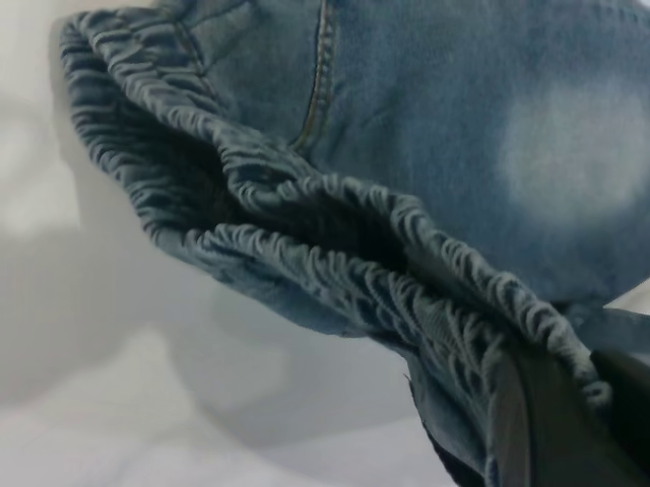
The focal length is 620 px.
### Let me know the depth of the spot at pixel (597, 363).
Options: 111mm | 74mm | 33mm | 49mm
111mm

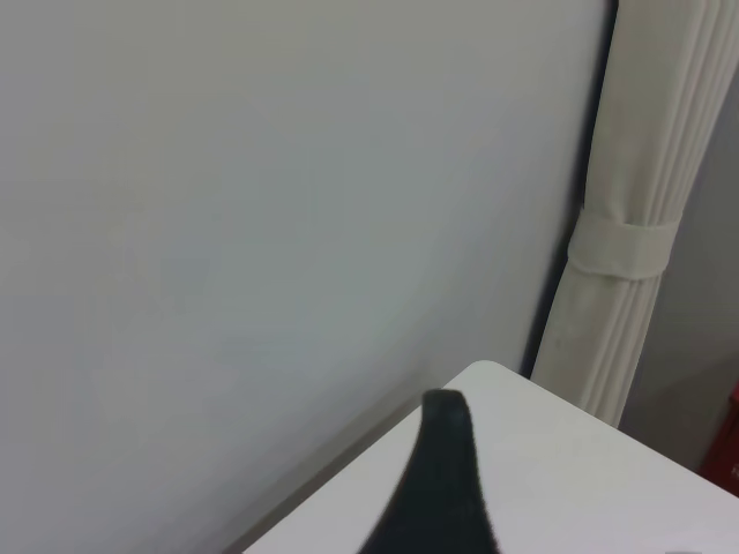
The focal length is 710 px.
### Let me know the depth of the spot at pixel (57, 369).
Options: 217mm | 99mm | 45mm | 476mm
476mm

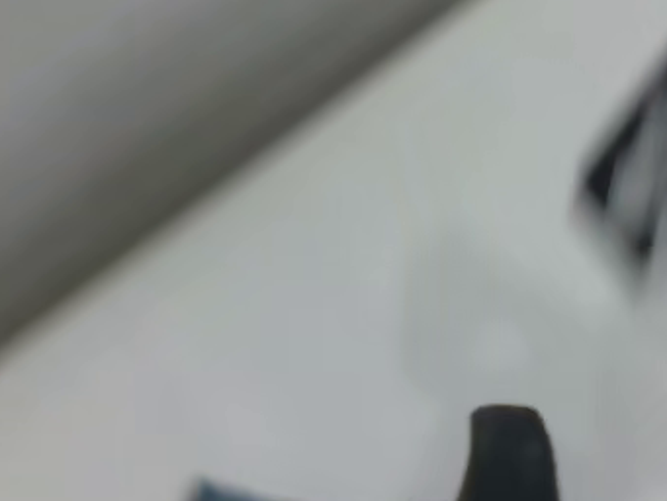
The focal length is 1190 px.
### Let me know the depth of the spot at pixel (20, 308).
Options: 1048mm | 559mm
559mm

